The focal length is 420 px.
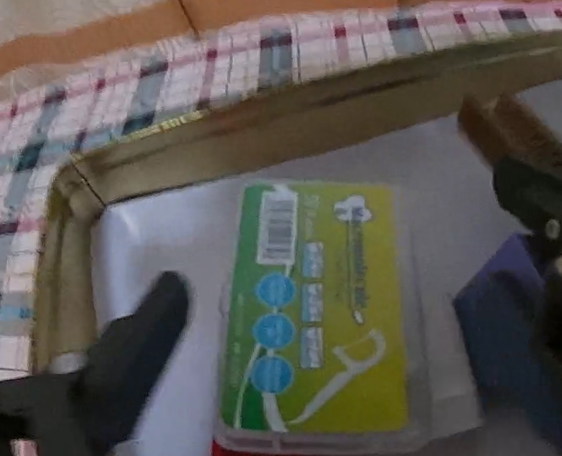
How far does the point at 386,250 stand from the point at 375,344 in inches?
1.03

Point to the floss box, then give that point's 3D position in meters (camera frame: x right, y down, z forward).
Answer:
[315,312], at (0.008, 0.021, 0.102)

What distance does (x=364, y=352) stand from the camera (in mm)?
95

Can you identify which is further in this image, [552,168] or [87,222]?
[87,222]

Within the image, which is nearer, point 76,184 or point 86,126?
point 76,184

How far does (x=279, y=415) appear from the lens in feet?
0.29

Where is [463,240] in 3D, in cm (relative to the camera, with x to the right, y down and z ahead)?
(7.2, 0.7, 15.5)

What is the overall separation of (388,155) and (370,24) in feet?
0.39

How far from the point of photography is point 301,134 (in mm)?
174

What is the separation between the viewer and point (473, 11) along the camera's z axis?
0.24 meters

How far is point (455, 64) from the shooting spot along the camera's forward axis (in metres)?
0.16

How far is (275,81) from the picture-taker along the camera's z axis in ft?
0.76

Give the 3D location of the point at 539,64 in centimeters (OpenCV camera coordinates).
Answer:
(12.8, -7.9, 16.6)

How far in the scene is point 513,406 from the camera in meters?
0.12

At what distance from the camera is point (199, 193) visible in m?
0.18

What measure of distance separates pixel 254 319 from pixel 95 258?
102mm

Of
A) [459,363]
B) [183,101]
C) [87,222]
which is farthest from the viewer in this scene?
[183,101]

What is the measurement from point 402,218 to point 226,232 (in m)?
0.08
